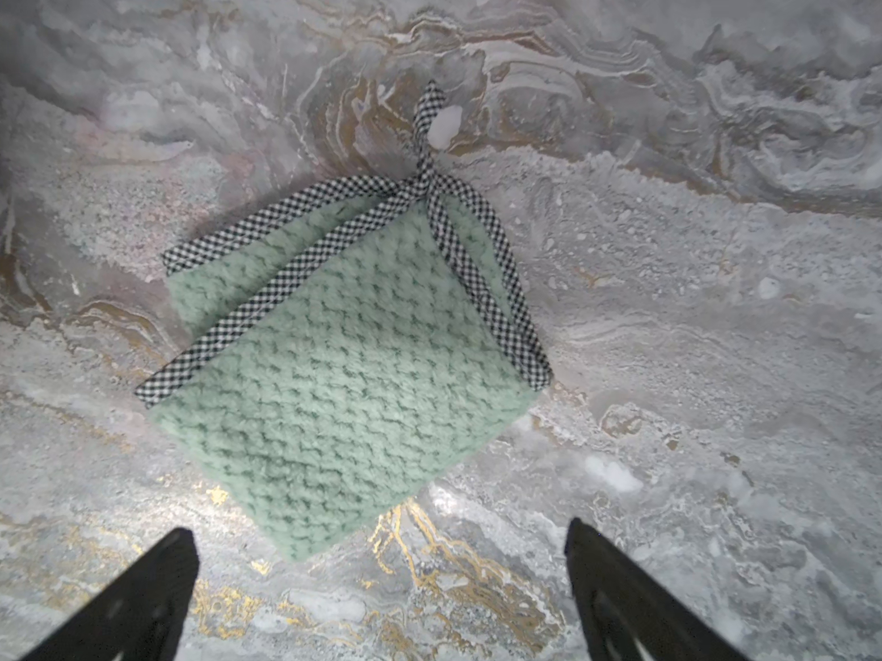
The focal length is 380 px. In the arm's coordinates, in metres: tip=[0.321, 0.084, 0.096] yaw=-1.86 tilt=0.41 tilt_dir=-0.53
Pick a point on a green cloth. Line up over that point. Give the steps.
Green cloth: pixel (369, 384)
Where the gripper would land: (371, 446)
Offset right in the picture ≈ -0.001 m
Offset up in the picture ≈ 0.026 m
Picture right, in the arm's axes = (cos(yaw), sin(yaw)) = (cos(-1.86), sin(-1.86)) = (-0.285, -0.958)
Picture up, in the arm's axes = (-sin(yaw), cos(yaw)) = (0.958, -0.285)
Move = offset right * picture right + offset up * picture up = -0.001 * (-0.285, -0.958) + 0.026 * (0.958, -0.285) = (0.025, -0.006) m
Target = tip + move = (0.321, 0.084) + (0.025, -0.006) = (0.346, 0.078) m
Length of the move = sqrt(0.025^2 + (-0.006)^2) = 0.026 m
Lined up before moving (within 0.02 m)? 0.026 >= 0.02, so no
